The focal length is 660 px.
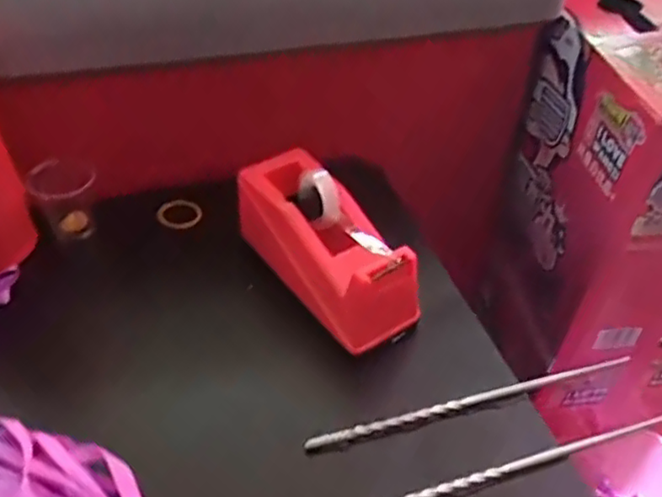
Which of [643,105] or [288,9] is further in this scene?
[288,9]

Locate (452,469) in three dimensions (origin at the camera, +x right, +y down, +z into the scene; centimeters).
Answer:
(7.7, 14.0, 41.9)

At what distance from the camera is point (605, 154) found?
1.756 ft

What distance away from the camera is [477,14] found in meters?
0.710

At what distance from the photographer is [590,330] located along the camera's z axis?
634 millimetres

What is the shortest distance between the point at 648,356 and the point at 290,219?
1.488 ft

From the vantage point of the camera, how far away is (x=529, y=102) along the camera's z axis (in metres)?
0.656

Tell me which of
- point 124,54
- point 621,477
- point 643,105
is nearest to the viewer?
point 643,105

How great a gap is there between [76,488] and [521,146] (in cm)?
52.6

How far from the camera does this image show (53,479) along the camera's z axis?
0.355 metres

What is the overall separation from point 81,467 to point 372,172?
32.6cm

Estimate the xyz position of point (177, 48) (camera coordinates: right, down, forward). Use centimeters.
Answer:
(-14.3, -18.6, 61.5)

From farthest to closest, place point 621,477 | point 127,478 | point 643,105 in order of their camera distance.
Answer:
1. point 621,477
2. point 643,105
3. point 127,478

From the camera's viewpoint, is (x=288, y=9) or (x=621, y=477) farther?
(x=621, y=477)

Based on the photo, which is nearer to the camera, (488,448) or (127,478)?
(127,478)

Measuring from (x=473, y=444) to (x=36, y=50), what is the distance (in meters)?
0.520

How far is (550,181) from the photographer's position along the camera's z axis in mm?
634

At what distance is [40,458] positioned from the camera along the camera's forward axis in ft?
1.206

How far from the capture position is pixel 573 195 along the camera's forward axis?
58.6cm

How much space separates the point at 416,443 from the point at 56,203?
0.327 meters

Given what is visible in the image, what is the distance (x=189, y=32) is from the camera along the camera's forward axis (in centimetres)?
58.9

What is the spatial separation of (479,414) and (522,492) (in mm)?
51

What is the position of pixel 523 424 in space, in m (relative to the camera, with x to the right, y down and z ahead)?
(0.119, 0.108, 0.408)
